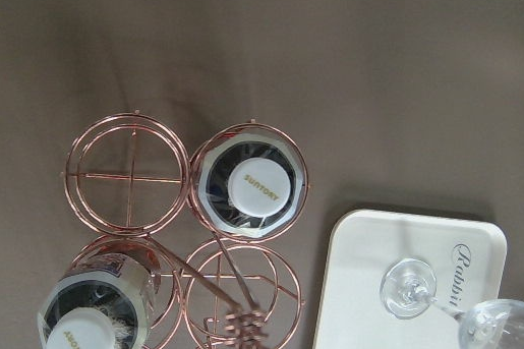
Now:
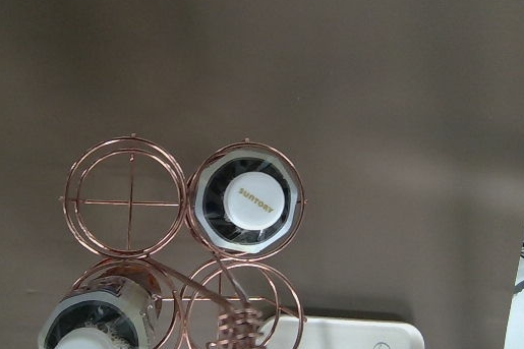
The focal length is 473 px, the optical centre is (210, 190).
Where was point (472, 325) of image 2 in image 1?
out of view
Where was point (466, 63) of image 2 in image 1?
out of view
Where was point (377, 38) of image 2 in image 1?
out of view
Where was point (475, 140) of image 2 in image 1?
out of view
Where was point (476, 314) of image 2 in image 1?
out of view
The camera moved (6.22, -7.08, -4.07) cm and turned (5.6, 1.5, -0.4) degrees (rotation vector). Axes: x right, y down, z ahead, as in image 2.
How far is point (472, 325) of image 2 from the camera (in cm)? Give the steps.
Match in image 1: out of view, so can't triangulate
Estimated depth ≈ 61.4 cm
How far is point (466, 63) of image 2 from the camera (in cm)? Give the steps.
Match in image 1: out of view, so can't triangulate
Estimated depth ≈ 58.1 cm
